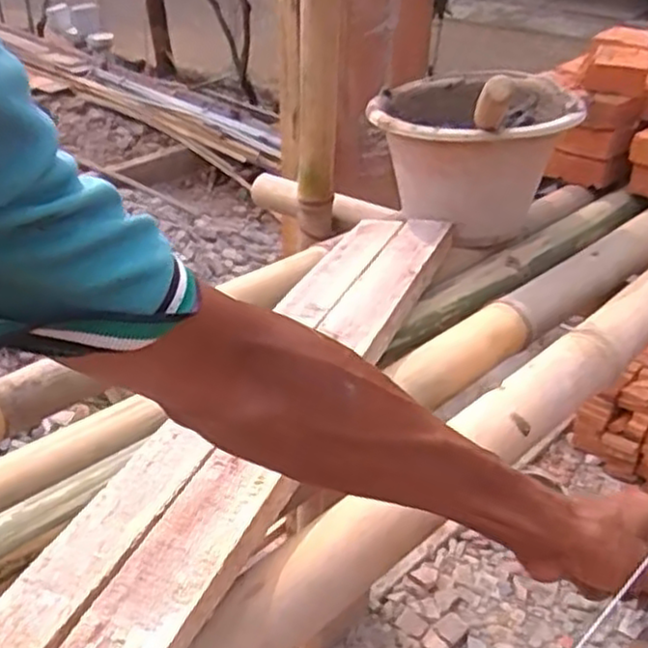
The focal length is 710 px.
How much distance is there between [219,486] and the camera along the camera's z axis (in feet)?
1.63

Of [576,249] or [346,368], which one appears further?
[576,249]

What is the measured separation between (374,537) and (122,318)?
30.8cm

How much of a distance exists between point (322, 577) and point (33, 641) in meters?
0.19

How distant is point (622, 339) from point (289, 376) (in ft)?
1.51

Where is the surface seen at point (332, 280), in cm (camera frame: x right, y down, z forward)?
(0.8, -4.5, 78.4)

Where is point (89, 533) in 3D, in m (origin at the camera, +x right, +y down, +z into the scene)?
(-0.156, 0.140, 0.459)

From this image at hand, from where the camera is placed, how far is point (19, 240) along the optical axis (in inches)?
9.29

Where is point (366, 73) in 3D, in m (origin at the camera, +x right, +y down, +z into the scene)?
(0.082, -0.505, 1.487)

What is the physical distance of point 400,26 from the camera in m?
1.55

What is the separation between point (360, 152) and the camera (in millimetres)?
1552

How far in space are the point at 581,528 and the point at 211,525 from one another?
0.24 meters

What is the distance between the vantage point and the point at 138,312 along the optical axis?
11.19 inches

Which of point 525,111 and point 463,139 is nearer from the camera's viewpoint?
point 463,139

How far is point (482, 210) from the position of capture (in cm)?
91.1

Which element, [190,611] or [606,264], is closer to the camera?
[190,611]

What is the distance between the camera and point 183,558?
439 mm

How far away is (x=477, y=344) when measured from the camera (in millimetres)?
745

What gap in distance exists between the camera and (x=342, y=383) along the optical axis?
15.36 inches

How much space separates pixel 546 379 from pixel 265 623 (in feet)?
1.15

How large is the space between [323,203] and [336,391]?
80.7 cm

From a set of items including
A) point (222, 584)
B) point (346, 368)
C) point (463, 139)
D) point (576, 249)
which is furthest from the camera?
point (576, 249)

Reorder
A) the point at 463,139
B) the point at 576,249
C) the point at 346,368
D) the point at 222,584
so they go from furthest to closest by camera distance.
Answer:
the point at 576,249, the point at 463,139, the point at 222,584, the point at 346,368
